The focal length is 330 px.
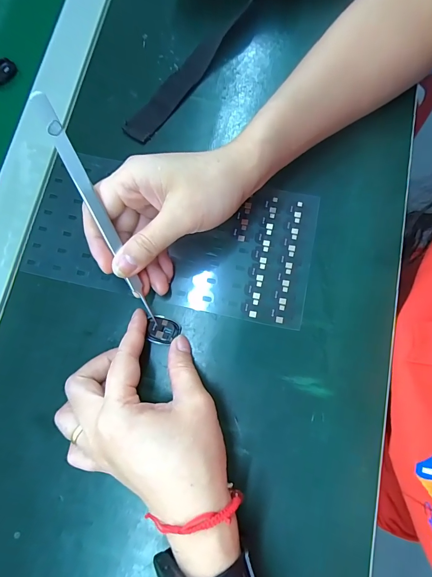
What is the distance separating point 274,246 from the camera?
27.0cm

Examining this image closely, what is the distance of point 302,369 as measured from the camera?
0.817 feet

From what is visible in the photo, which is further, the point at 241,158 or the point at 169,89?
the point at 169,89

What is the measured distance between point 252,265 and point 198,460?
14.6 centimetres

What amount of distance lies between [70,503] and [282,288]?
0.219 m

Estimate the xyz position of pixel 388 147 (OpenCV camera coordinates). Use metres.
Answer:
(0.150, -0.122, 0.289)

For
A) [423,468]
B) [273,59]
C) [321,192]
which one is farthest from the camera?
[273,59]

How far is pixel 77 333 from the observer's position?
0.260 metres

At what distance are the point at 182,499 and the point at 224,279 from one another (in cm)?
15.0

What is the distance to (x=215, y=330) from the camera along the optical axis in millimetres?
257

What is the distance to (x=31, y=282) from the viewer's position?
26.7cm

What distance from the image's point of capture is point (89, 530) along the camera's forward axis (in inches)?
9.11

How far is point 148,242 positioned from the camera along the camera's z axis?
0.217 meters

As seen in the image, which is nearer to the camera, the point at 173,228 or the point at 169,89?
the point at 173,228

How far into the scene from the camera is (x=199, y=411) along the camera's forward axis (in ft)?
0.650

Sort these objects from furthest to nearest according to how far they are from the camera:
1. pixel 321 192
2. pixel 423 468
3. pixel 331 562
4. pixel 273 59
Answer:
pixel 273 59 → pixel 321 192 → pixel 331 562 → pixel 423 468

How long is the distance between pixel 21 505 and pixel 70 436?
7.2cm

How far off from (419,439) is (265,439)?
9.7cm

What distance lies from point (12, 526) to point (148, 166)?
0.853 feet

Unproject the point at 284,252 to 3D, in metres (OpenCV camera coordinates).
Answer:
(0.055, -0.029, 0.269)

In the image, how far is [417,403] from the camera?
8.62 inches

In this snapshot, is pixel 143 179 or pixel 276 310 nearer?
pixel 143 179

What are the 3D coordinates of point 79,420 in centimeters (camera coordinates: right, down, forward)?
(-8.7, 8.4, 21.2)
